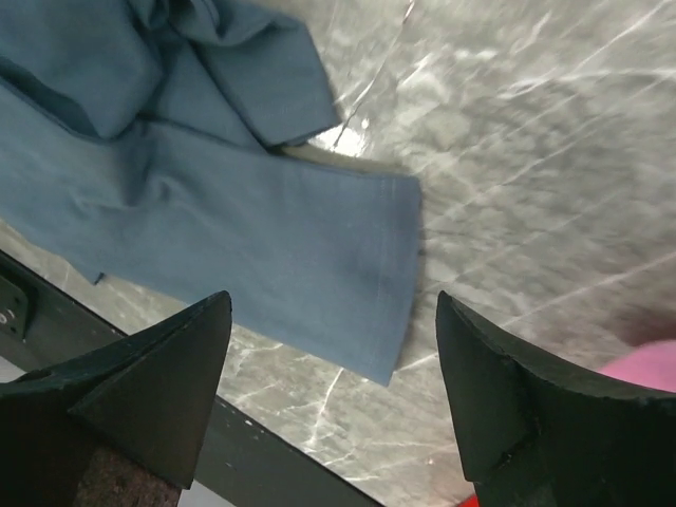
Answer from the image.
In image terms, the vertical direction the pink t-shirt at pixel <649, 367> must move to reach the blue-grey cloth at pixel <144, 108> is up.
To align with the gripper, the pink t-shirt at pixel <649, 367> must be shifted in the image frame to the left.
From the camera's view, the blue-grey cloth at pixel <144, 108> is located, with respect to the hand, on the left.
